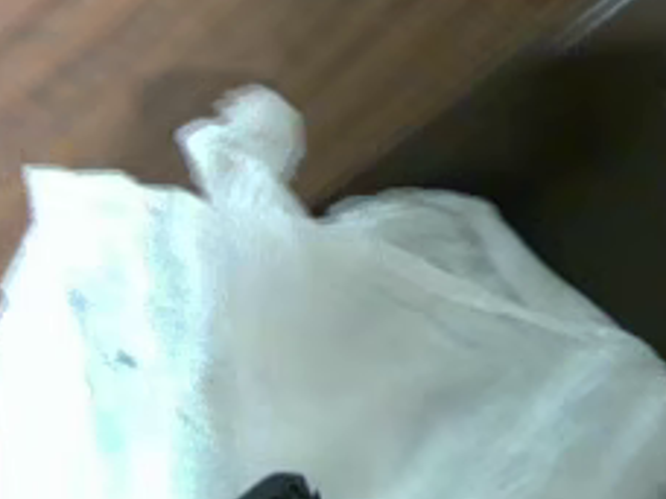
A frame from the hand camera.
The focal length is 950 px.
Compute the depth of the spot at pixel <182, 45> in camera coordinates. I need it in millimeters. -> roughly 159 millimeters
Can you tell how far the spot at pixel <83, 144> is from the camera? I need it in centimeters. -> roughly 16.7 centimeters
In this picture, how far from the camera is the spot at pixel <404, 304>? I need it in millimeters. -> roughly 115 millimeters
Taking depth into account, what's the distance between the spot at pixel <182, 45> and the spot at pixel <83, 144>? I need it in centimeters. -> roughly 2.4 centimeters
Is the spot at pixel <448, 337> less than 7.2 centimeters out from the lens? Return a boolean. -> false
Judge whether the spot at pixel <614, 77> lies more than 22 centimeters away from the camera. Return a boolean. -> false
